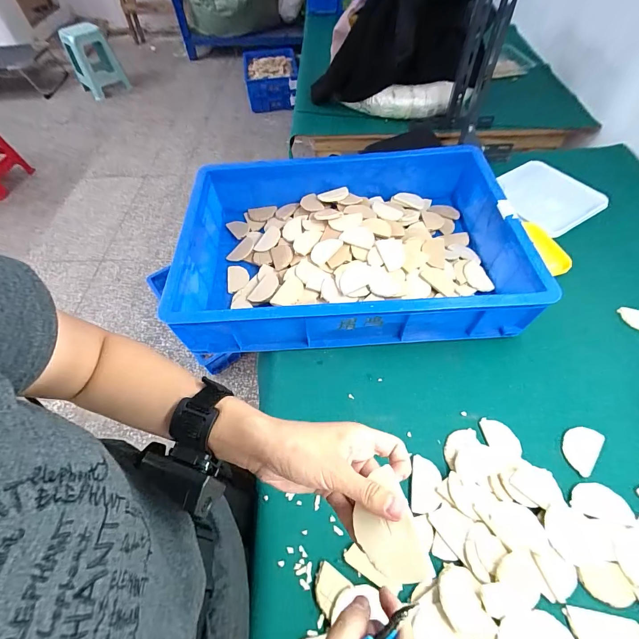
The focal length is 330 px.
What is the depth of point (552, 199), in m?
0.77
